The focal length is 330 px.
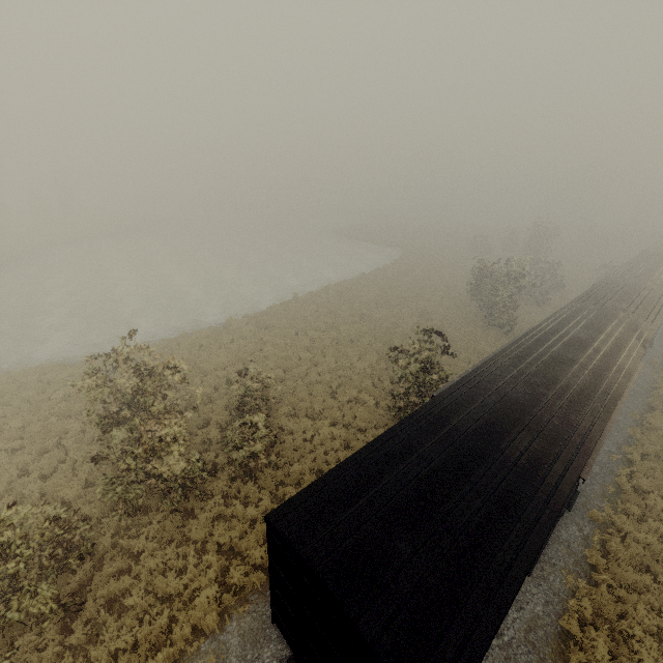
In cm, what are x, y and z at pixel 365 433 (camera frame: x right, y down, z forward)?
(156, 472, 1534)

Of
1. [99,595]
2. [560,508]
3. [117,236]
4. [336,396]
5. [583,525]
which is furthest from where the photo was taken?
[117,236]

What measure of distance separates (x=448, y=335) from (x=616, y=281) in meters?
10.4

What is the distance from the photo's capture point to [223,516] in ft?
37.8

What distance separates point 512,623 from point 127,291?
3434 centimetres

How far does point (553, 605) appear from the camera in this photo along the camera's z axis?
9195 millimetres

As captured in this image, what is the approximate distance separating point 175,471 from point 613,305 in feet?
66.3

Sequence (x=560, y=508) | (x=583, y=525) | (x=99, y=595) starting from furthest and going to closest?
(x=583, y=525)
(x=99, y=595)
(x=560, y=508)

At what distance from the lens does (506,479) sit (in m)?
6.59

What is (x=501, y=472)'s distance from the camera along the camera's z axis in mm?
6703

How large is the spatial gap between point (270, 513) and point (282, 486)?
7.40m

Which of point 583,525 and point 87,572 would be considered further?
point 583,525

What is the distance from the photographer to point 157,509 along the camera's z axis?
11625mm

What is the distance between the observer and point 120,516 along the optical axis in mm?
11203

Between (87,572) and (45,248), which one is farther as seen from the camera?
(45,248)

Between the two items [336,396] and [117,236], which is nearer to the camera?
[336,396]

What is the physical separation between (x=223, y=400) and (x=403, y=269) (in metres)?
29.5

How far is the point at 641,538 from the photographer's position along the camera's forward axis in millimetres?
11055

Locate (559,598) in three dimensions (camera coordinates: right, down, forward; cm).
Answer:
(647, 755, 938)

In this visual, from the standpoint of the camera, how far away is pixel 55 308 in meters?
26.5
